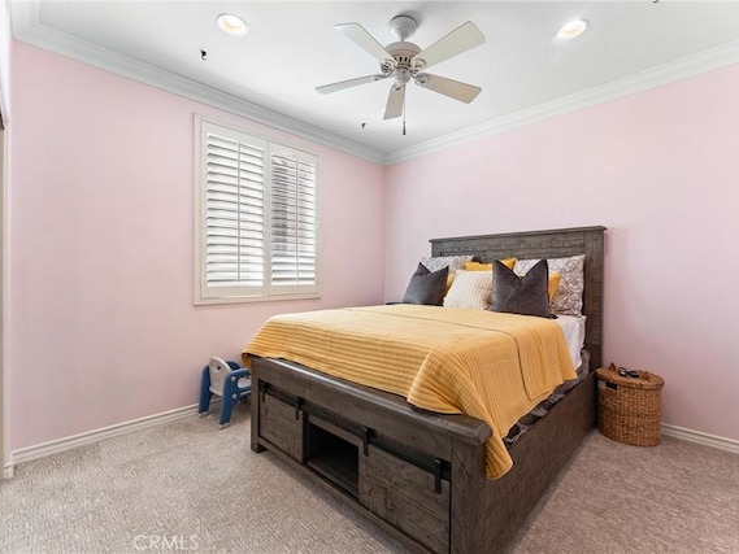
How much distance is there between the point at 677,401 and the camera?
7.98 ft

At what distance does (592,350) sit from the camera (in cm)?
272

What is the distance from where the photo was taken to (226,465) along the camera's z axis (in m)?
2.10

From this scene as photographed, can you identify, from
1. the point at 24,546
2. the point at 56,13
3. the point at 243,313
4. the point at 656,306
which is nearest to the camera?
the point at 24,546

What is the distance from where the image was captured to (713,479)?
6.32ft

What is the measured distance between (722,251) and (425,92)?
2.40 m

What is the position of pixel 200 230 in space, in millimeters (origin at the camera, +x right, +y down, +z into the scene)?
(-1376, -383, 2858)

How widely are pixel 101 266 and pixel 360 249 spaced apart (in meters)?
2.51

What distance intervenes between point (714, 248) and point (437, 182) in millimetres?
2428

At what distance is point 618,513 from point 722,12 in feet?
9.12

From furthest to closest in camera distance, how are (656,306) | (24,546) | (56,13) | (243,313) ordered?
(243,313) > (656,306) > (56,13) > (24,546)

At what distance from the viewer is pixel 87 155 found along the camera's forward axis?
2355 millimetres

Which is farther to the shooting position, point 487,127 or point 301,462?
point 487,127

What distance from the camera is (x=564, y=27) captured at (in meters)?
2.09

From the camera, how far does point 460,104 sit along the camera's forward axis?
121 inches

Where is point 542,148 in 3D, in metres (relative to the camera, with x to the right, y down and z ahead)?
(1.57, -1.17, 3.12)

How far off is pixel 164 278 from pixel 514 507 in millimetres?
2699

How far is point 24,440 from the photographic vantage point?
7.02 feet

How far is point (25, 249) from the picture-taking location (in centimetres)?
214

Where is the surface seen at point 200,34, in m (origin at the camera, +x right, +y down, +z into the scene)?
(-1.08, -1.55, 2.23)

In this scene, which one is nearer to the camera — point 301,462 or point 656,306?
point 301,462

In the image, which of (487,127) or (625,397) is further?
(487,127)

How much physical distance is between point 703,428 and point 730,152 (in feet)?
6.13
